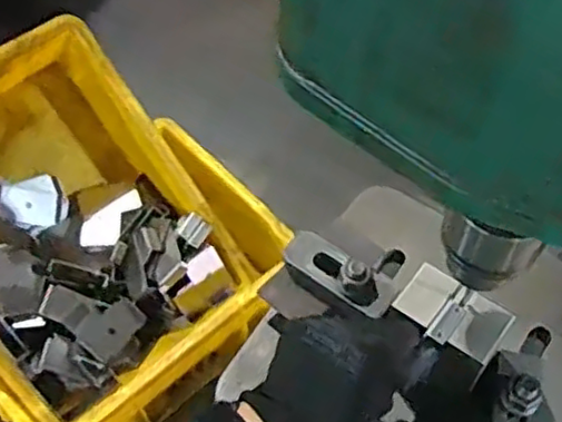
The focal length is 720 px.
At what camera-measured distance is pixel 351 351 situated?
1.368 feet

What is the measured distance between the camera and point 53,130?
33.27 inches

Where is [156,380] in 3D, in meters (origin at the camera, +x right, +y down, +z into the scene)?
(-0.123, 0.167, 0.715)

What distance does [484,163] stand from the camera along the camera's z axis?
20.4cm

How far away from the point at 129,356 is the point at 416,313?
40.6cm

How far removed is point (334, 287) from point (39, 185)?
42.1cm

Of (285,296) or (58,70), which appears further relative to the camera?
(58,70)

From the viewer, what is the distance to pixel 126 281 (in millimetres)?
792

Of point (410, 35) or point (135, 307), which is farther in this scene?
point (135, 307)

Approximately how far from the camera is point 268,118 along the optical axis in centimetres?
98.8

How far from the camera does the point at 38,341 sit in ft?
2.47

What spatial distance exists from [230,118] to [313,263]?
543mm

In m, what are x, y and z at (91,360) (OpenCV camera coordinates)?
(-0.194, 0.154, 0.752)

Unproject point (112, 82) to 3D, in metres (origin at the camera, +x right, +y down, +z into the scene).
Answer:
(-0.164, -0.125, 0.744)

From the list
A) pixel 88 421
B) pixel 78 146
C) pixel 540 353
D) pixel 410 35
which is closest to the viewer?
pixel 410 35

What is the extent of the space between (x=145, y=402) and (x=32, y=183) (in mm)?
274

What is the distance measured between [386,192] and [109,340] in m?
0.35

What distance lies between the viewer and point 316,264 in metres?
0.54

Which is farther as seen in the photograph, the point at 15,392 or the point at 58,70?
the point at 58,70

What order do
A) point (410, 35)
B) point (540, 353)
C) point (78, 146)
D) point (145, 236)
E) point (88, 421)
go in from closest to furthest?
point (410, 35)
point (540, 353)
point (88, 421)
point (145, 236)
point (78, 146)

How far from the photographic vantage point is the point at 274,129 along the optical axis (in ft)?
3.21

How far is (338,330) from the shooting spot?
430 mm

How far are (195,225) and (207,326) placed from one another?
10.7cm
